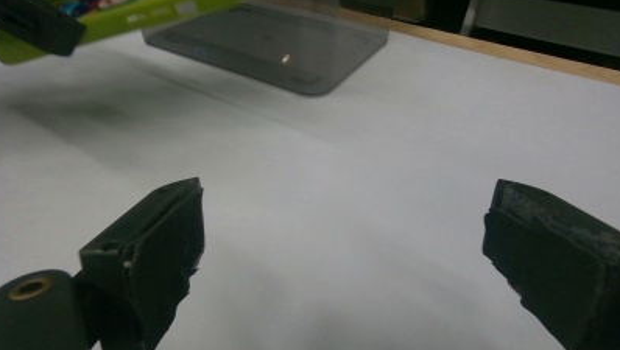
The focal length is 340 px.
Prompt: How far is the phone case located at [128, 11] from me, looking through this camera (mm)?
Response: 197 mm

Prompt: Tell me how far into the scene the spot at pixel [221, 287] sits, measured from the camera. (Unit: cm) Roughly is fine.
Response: 16 cm

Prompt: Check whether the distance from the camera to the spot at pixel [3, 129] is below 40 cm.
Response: yes

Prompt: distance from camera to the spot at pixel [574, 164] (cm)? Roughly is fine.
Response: 23 cm

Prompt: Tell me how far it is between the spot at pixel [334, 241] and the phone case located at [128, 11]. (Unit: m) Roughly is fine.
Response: 0.18 m

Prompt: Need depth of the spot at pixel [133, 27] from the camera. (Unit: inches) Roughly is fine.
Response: 8 in

